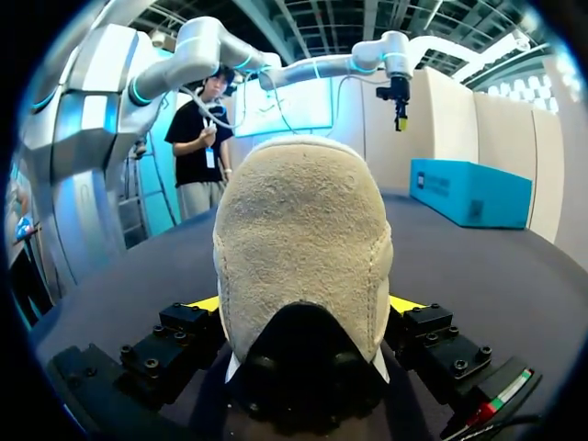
Query: Estimate the camera's range to the point at (158, 272). Give it in cm. Answer in JSON.
Result: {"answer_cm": 19.6}
Query: Give the depth of the point at (435, 150) relative to the camera. Give it in cm. Answer in JSON.
Result: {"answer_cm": 131.5}
Query: In this picture, how far from the camera is the point at (192, 272)? Give it in cm. Answer in JSON.
Result: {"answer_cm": 20.4}
Query: Please report how much more distance separates the camera from the point at (437, 223) than from the point at (243, 199). Give it in cm. Answer in JSON.
Result: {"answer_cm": 29.5}
